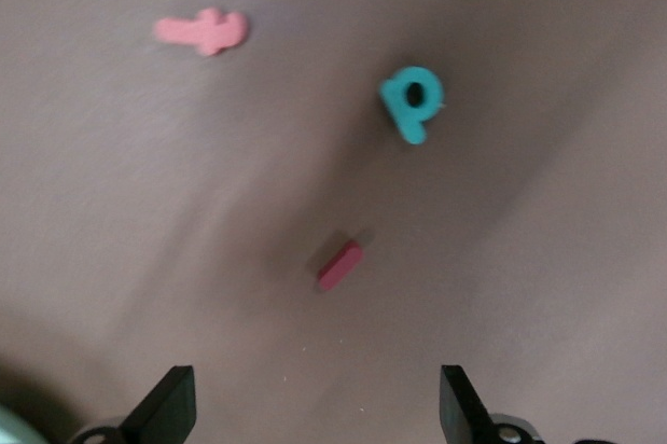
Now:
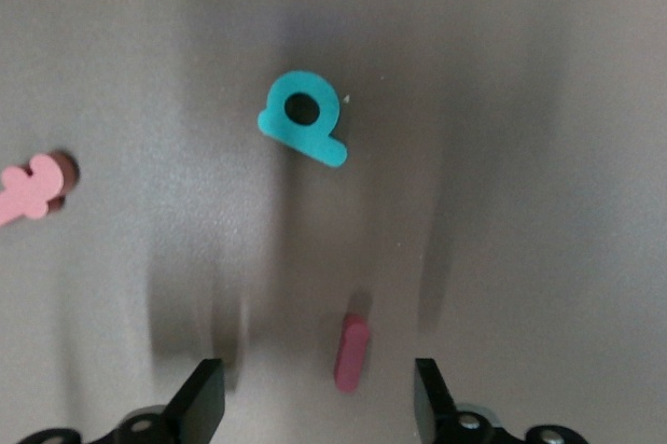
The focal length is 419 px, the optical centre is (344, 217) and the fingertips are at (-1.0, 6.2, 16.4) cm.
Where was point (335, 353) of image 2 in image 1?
[327, 261]
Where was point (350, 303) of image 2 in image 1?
[358, 233]
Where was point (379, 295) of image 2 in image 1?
[379, 239]
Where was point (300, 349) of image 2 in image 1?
[305, 244]
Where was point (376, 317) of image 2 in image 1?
[367, 251]
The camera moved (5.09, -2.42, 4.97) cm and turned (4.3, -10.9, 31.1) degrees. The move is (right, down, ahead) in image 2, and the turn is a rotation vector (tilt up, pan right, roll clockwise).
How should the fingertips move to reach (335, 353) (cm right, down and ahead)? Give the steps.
Match in image 1: (327, 261)
Lens distortion: small
Without the rotation = (327, 261) rotated by (-4.3, 10.9, -31.1) degrees = (438, 274)
Shift in x = 438 - 335 = 103 px
Pixels from centre = 438 - 344 = 94 px
Depth = (focal length * move right - pixels from centre * move ahead) / shift = (419 * 5.09 - 94 * 4.97) / 103 = (2132.71 - 467.18) / 103 = 1665.53 / 103 = 16.2 cm
Right of the camera = (x - centre x) * depth / focal length = (335 - 344) * 16.2 / 419 = -0.3 cm
Down from the camera = (y - centre y) * depth / focal length = (353 - 217) * 16.2 / 419 = 5.3 cm
Offset = (right, down, depth) - fingertips = (-0.3, 5.3, 16.2) - (-1.0, 6.2, 16.4) = (0.7, -0.9, -0.2) cm
Between the fingers? yes
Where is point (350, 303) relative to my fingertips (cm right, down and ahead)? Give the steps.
Match in image 1: (358, 233)
Lens distortion: small
Without the rotation = (358, 233) rotated by (-4.3, 10.9, -31.1) degrees = (451, 233)
Shift in x = 451 - 350 = 101 px
Pixels from centre = 451 - 344 = 107 px
Depth = (focal length * move right - pixels from centre * move ahead) / shift = (419 * 5.09 - 107 * 4.97) / 101 = (2132.71 - 531.79) / 101 = 1600.92 / 101 = 15.9 cm
Right of the camera = (x - centre x) * depth / focal length = (350 - 344) * 15.9 / 419 = 0.2 cm
Down from the camera = (y - centre y) * depth / focal length = (303 - 217) * 15.9 / 419 = 3.3 cm
Offset = (right, down, depth) - fingertips = (0.2, 3.3, 15.9) - (-1.0, 6.2, 16.4) = (1.2, -2.9, -0.5) cm
Between the fingers? no
